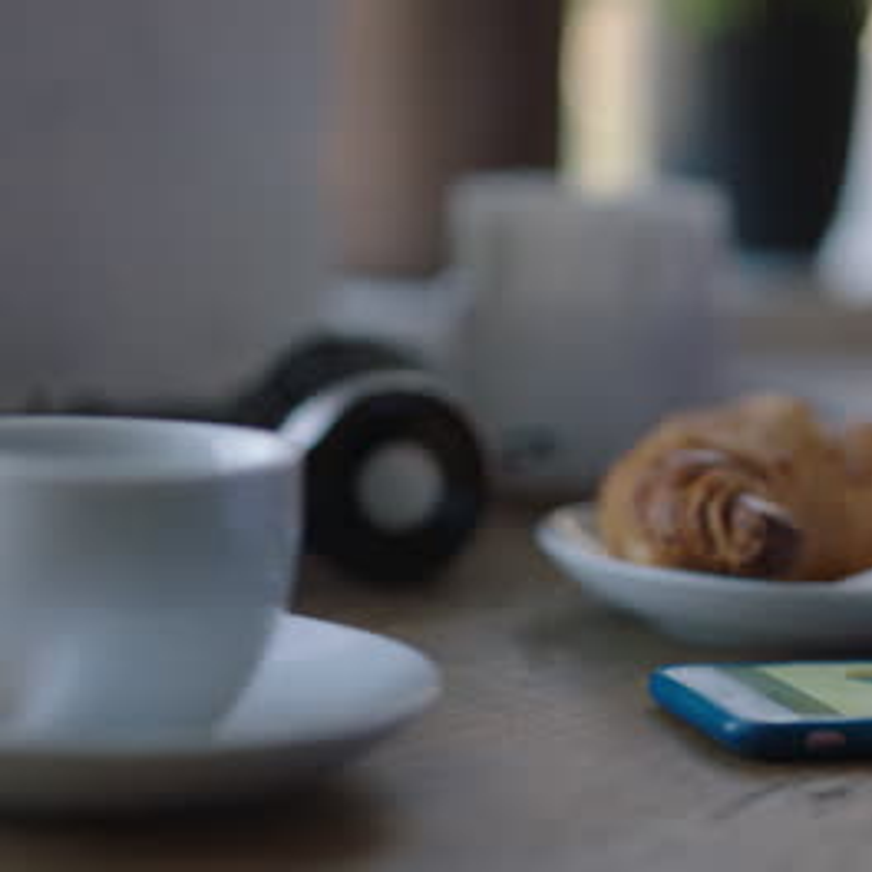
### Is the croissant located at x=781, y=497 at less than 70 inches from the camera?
Yes

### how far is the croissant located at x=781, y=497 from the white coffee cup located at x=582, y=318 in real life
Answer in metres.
Approx. 0.240 metres

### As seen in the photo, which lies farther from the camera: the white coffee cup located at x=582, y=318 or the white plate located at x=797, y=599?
The white coffee cup

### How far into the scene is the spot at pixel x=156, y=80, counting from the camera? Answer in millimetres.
Approx. 984 millimetres

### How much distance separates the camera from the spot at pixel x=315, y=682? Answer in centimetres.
Approx. 64.2 centimetres

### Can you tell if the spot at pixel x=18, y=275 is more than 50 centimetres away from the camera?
Yes

